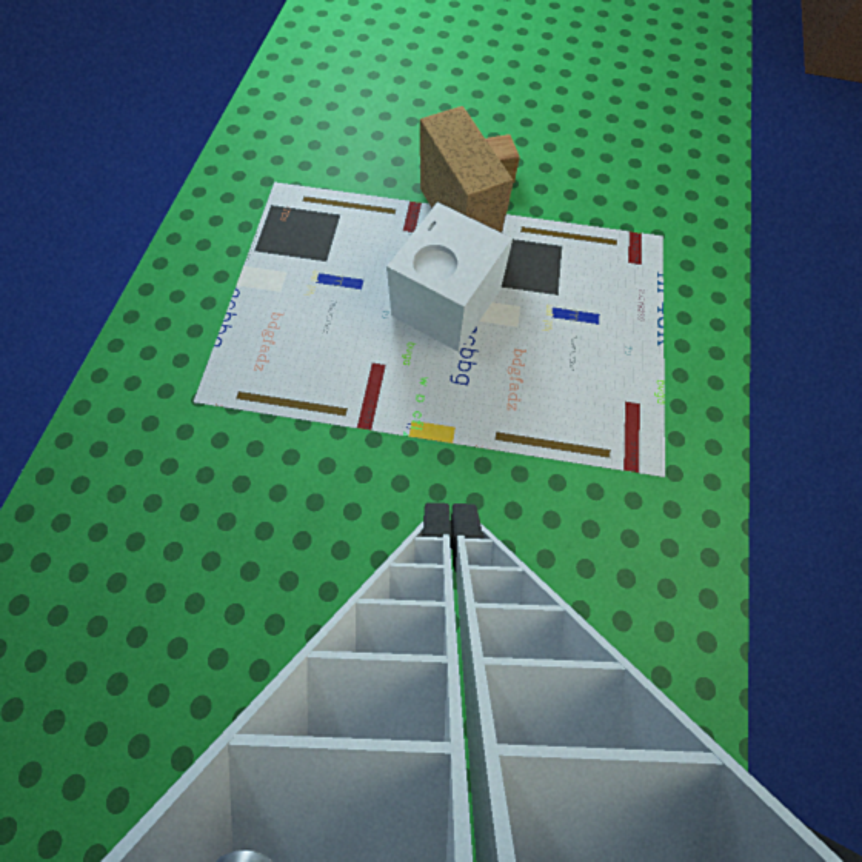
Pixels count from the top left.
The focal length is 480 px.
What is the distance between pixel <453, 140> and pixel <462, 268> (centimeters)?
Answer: 13.9
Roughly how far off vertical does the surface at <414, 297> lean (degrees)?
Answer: 0
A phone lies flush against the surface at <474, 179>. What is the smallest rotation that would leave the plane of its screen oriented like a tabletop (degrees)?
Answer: 0
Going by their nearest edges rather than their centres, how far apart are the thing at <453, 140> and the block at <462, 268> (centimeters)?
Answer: 1.3
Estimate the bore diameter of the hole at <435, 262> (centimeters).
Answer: 3.8
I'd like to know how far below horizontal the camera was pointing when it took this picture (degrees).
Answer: 69
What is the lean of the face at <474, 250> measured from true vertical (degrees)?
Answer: 90
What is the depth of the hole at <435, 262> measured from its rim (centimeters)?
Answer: 0.7
